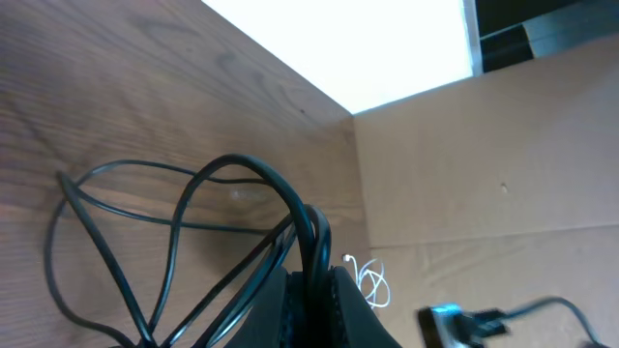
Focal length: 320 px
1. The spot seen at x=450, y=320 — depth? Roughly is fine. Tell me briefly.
Approximately 253 millimetres.
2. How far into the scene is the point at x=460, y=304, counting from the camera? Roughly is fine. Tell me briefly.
Approximately 769 millimetres.
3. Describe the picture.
A looped black cable lies over a brown wood-grain surface near a dark gripper, with a tan panel and a small tangle of thin white strands to the right.
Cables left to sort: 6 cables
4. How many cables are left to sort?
There are 6 cables left to sort.
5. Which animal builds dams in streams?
Beavers build dams in streams.
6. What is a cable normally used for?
Carrying power or data
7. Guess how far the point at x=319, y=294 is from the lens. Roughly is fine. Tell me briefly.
84 millimetres from the camera.
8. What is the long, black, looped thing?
A cable
